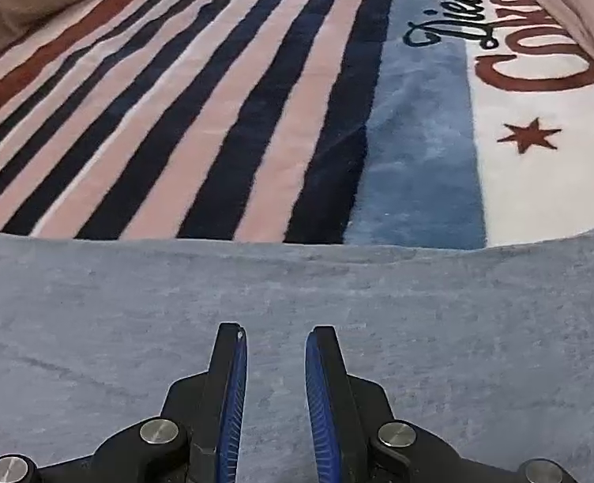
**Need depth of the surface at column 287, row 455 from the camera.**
The camera is 0.148 meters from the surface at column 287, row 455.

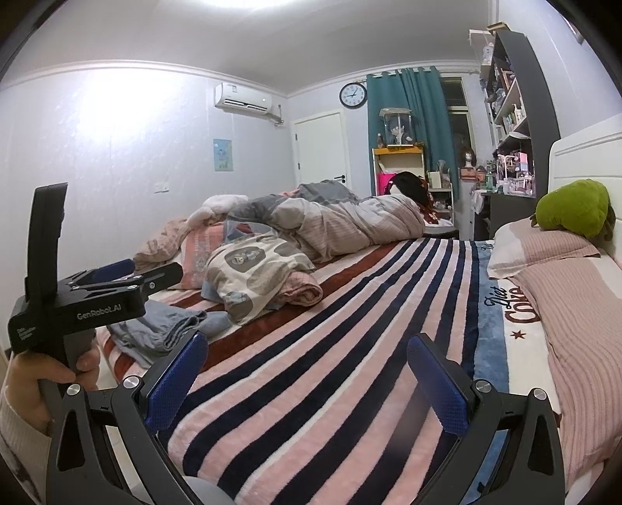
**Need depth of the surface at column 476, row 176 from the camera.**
The camera is 2.164 meters from the surface at column 476, row 176.

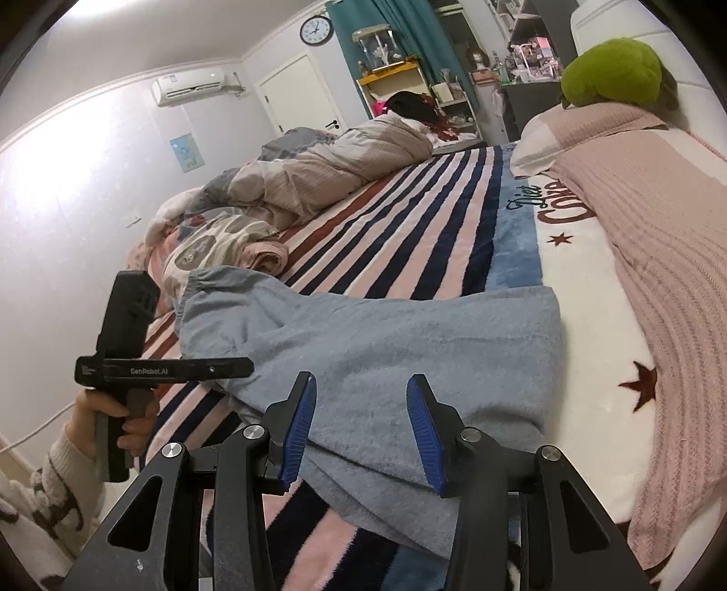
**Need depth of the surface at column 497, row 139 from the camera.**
The camera is 2.135 meters from the surface at column 497, row 139.

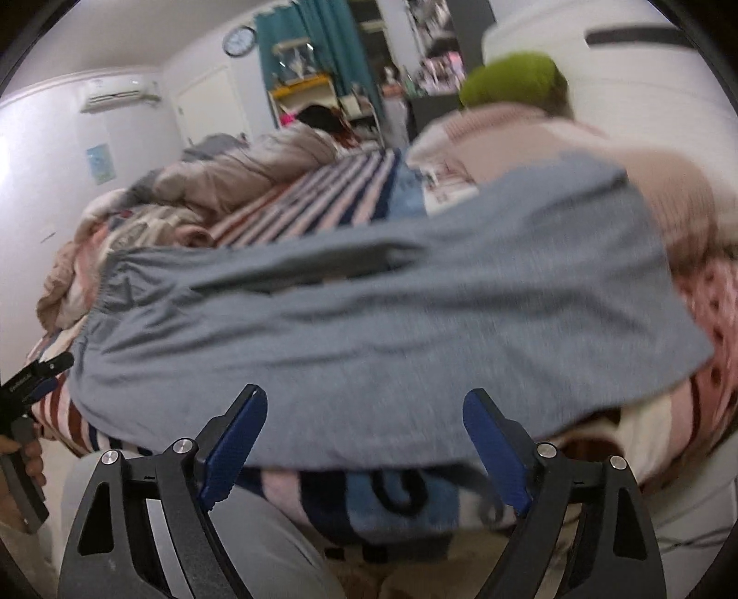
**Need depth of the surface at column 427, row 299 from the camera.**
The camera is 0.226 meters from the surface at column 427, row 299.

